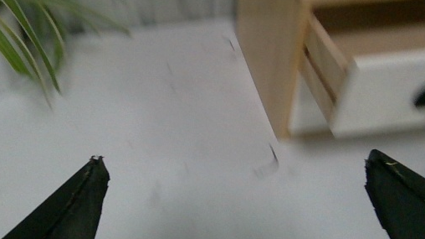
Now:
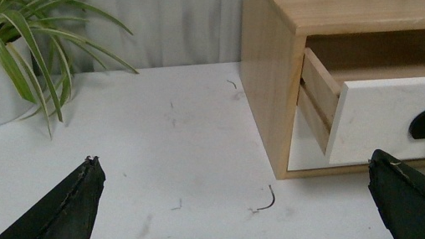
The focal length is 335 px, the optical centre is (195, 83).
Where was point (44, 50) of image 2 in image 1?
[31, 16]
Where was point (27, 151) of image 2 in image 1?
[28, 123]
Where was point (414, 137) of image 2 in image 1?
[417, 105]
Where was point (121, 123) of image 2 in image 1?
[119, 89]
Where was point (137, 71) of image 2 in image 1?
[130, 32]
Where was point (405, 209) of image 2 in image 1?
on the gripper
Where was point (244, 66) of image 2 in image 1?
[241, 24]
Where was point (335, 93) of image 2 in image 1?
[342, 67]
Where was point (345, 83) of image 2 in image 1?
[354, 59]
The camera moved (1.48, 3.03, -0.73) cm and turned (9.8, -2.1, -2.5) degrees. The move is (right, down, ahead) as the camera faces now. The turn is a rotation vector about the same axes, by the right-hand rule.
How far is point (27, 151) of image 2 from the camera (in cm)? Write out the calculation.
Match in image 1: (28, 123)
Lens distortion: small
With the camera's turn undone = (28, 123) rotated by (-9.8, 2.1, 2.5) degrees = (35, 174)
Parallax in y = 174 - 151 = 23 px
Pixels from centre = 174 - 83 = 91 px
Depth = (focal length * move down - pixels from centre * move ahead) / parallax = (335 * 3.03 - 91 * (-0.73)) / 23 = (1015.05 - (-66.43)) / 23 = 1081.48 / 23 = 47.0 cm
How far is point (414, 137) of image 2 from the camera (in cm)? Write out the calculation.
Match in image 1: (417, 105)
Lens distortion: small
With the camera's turn undone = (417, 105) rotated by (-9.8, 2.1, 2.5) degrees = (440, 176)
Parallax in y = 176 - 137 = 39 px
Pixels from centre = 176 - 83 = 93 px
Depth = (focal length * move down - pixels from centre * move ahead) / parallax = (335 * 3.03 - 93 * (-0.73)) / 39 = (1015.05 - (-67.89)) / 39 = 1082.94 / 39 = 27.8 cm
